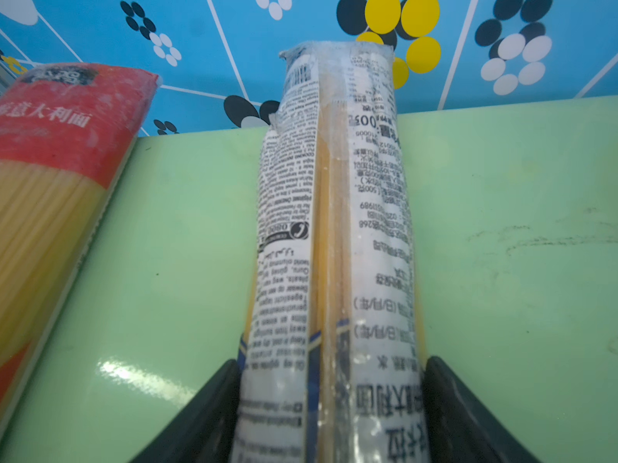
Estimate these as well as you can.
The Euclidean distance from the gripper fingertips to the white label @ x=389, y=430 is 0.032 m.
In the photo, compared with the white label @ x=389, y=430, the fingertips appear higher.
